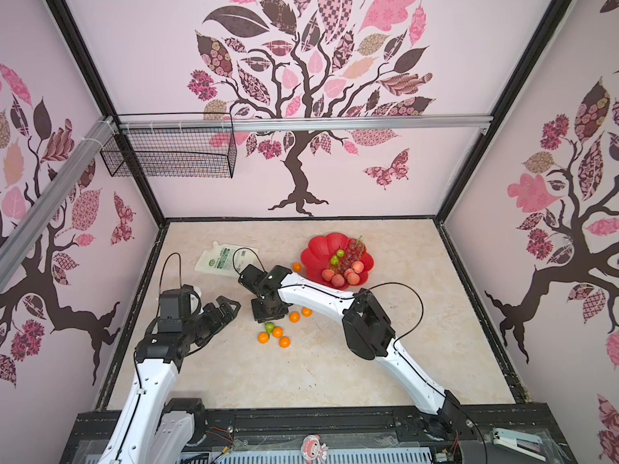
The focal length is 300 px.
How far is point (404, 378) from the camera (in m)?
0.63
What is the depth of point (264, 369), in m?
0.86
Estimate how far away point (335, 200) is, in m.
1.22
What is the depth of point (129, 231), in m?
1.04
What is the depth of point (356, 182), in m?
1.16
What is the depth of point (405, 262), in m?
1.09
